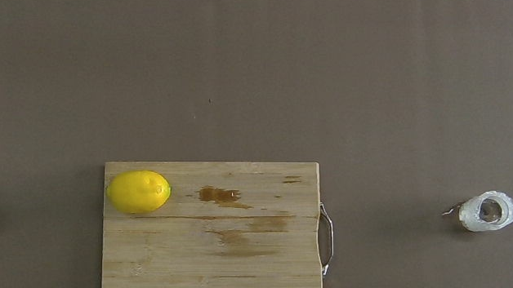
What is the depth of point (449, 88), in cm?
91.4
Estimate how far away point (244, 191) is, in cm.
86.6
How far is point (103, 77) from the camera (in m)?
0.907
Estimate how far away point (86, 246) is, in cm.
87.0
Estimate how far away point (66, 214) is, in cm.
88.0
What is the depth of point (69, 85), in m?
0.904
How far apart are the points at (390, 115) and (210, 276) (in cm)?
39.0
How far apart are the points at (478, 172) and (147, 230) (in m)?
0.533
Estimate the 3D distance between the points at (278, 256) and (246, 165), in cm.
15.2
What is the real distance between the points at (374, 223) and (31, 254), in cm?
53.9
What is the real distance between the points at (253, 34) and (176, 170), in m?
0.267
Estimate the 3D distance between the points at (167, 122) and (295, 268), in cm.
30.5
